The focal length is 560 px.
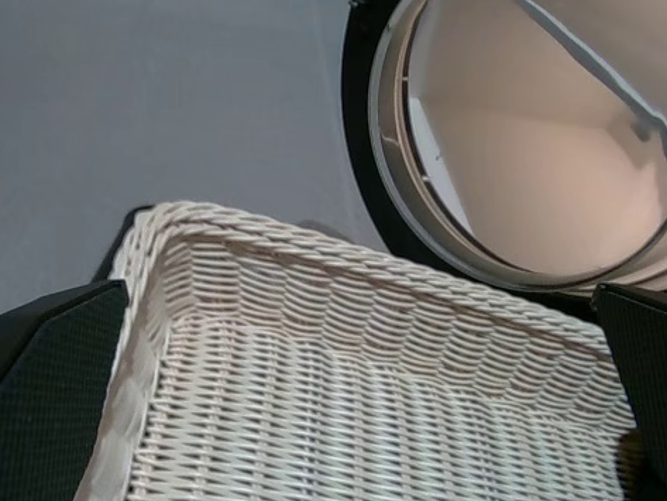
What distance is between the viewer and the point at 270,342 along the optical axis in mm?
303

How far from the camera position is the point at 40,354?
7.4 cm

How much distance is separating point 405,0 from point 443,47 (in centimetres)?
5.0

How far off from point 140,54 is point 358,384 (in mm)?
1085

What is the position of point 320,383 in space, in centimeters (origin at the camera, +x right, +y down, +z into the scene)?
(-0.7, 7.1, 29.8)

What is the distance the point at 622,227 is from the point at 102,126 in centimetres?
86.5

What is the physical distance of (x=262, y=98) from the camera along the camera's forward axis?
1.158 metres

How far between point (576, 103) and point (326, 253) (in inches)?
8.44

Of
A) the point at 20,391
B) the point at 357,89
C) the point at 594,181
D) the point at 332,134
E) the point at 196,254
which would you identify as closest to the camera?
the point at 20,391

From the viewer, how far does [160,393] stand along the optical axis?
0.260 meters

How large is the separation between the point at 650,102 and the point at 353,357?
9.57 inches

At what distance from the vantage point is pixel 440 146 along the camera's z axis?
0.431m

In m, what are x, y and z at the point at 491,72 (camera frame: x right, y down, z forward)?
(0.115, -0.130, 0.409)

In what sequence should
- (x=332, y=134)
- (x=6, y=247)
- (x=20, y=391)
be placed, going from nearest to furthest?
1. (x=20, y=391)
2. (x=6, y=247)
3. (x=332, y=134)

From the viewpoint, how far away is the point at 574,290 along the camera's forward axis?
14.98 inches

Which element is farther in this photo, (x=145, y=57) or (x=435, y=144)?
(x=145, y=57)

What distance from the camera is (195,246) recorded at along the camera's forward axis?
27.1cm

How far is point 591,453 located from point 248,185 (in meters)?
0.714

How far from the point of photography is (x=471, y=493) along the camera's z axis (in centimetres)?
29.2

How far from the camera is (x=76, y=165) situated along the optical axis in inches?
34.28

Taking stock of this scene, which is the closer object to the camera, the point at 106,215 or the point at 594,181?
the point at 594,181

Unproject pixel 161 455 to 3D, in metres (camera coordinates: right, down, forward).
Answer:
(-0.077, 0.092, 0.243)

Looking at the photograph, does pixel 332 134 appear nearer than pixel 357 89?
No
